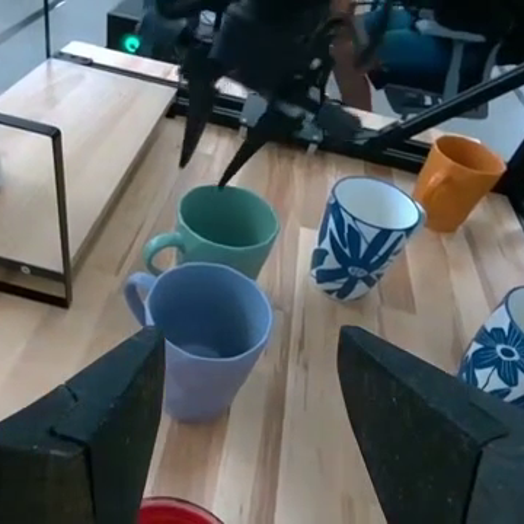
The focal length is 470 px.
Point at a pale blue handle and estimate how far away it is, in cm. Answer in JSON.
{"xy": [140, 283], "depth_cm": 35.4}
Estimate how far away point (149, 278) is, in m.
0.36
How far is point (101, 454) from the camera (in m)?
0.06
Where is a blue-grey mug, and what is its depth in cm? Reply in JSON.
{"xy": [360, 216], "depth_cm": 46.3}
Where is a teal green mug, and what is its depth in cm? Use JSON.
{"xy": [227, 230], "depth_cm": 45.4}
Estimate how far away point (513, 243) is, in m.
0.63
